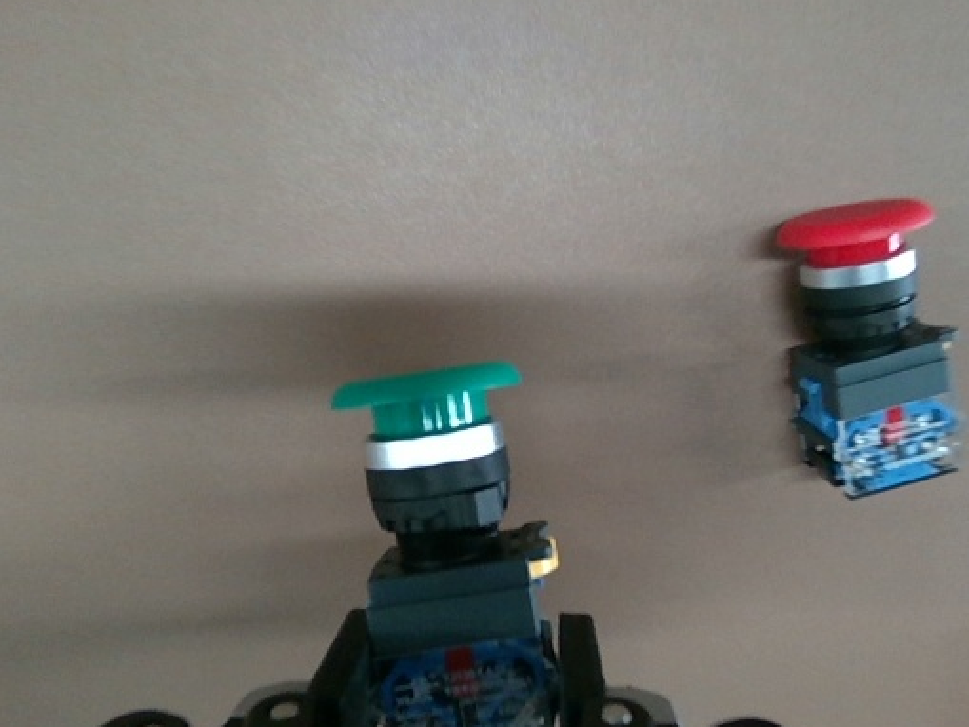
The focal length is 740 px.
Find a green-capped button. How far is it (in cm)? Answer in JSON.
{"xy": [444, 400], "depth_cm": 15.0}
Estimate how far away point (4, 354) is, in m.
0.204
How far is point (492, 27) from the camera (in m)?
0.196
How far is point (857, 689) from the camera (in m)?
0.250
